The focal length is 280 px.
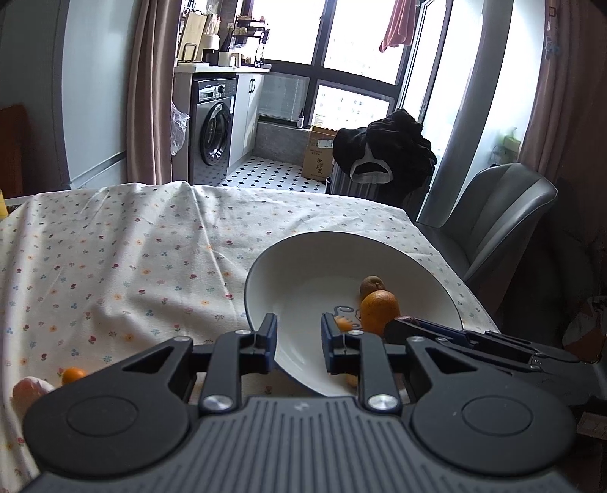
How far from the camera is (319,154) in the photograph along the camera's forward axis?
2.281 metres

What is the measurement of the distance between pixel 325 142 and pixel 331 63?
0.826 m

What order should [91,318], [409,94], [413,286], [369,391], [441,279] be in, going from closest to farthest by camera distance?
[369,391]
[91,318]
[413,286]
[441,279]
[409,94]

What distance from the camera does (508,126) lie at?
895 mm

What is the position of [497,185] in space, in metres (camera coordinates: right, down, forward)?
(0.771, -0.263, 0.883)

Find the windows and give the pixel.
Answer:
[352, 41]

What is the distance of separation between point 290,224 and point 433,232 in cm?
94.0

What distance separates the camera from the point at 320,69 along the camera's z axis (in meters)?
2.198

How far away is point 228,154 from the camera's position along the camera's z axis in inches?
78.04

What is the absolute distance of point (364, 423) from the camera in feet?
0.170

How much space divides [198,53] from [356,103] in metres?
1.526

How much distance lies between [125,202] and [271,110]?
252.1cm

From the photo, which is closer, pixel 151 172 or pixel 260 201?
pixel 260 201

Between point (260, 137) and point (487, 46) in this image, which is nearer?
point (487, 46)

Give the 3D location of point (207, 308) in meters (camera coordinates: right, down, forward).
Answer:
(-0.084, 0.050, 0.241)

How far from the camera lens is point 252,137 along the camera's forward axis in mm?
2489

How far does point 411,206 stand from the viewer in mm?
1220

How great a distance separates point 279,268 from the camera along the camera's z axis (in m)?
0.270
